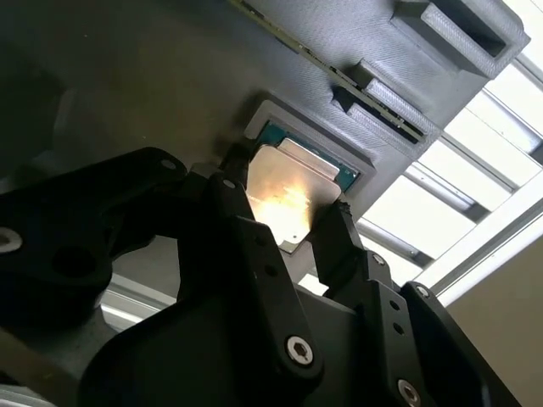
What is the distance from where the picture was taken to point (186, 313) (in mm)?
69

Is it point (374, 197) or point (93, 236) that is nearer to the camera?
point (93, 236)

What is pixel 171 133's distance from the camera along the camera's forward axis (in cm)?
14.7

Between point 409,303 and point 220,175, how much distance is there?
76mm

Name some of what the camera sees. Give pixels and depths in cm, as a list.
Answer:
- cpu (288, 199): 14.6 cm

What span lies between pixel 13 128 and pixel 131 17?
0.242 ft

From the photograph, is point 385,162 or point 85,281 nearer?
point 85,281

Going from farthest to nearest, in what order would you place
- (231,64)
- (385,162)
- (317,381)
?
(385,162)
(231,64)
(317,381)

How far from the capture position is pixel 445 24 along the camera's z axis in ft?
0.343

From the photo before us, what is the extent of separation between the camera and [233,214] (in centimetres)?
9.7

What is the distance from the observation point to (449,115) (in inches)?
5.61

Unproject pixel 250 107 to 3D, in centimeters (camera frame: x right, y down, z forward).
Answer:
(-0.8, -4.0, 14.1)

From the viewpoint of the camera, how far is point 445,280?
20.6 cm

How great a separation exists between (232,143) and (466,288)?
16.9cm

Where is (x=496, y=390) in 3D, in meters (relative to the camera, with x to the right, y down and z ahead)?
(0.055, 0.046, 0.081)

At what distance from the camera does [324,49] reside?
0.424 feet

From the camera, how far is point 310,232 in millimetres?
156

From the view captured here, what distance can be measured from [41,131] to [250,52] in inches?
3.84
